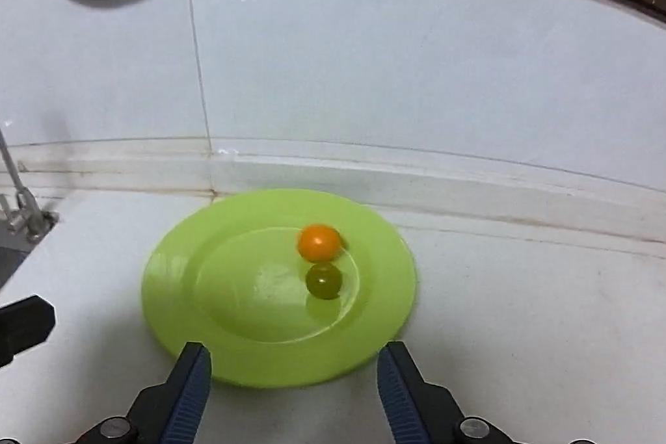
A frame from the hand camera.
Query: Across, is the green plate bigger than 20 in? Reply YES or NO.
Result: NO
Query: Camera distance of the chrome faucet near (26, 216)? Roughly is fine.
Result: Close to 16 in.
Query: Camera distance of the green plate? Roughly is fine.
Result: 13 in from the camera.
